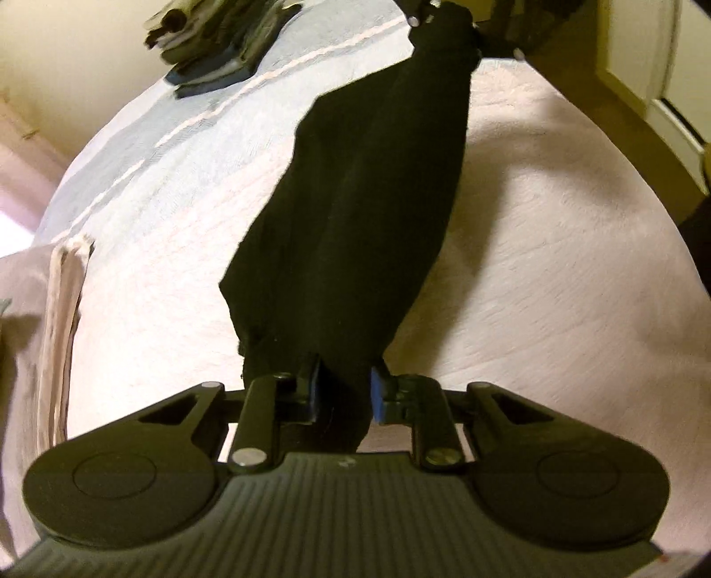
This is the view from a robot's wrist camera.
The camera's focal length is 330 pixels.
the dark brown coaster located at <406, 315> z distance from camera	not in the image
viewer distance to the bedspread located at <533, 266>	22 centimeters
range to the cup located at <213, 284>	no cup in view
